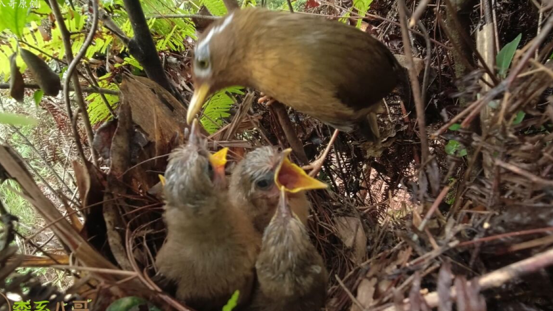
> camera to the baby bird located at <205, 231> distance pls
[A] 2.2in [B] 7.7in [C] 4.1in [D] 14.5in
B
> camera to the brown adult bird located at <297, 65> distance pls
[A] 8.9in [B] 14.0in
A
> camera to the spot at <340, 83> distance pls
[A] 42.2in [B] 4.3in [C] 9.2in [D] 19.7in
C
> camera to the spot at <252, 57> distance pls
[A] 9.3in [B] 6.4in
A
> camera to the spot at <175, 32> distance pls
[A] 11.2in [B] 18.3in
A
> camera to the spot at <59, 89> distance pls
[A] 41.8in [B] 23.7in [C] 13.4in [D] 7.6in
D
